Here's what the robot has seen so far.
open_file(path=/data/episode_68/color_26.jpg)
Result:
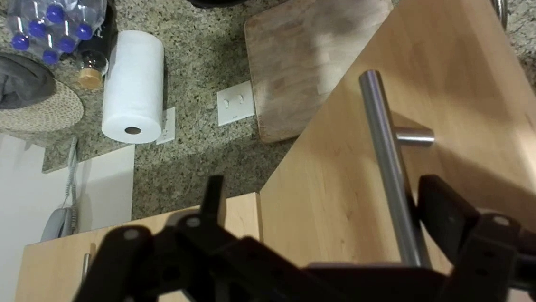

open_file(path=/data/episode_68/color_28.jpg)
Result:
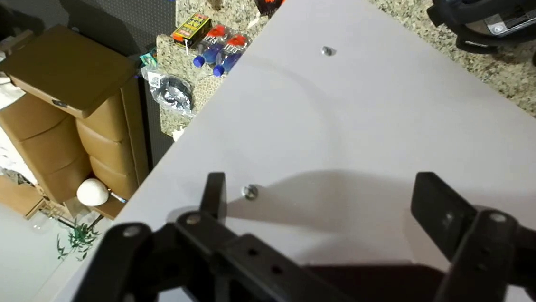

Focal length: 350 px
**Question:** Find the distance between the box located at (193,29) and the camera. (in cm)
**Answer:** 104.7 cm.

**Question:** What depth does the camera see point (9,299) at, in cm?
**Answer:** 367.8 cm.

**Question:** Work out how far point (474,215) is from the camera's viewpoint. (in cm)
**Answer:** 12.6 cm.

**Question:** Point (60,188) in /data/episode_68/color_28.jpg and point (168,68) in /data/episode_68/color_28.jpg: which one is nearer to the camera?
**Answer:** Point (168,68) in /data/episode_68/color_28.jpg.

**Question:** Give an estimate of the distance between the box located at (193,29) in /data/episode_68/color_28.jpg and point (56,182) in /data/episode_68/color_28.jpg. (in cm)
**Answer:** 290.4 cm.

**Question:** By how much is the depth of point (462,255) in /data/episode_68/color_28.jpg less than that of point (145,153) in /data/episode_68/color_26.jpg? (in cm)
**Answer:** 100.2 cm.

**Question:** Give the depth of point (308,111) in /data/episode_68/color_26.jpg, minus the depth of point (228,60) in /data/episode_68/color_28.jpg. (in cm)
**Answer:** -18.6 cm.

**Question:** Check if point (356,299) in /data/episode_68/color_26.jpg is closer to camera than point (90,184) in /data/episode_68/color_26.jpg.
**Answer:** Yes.

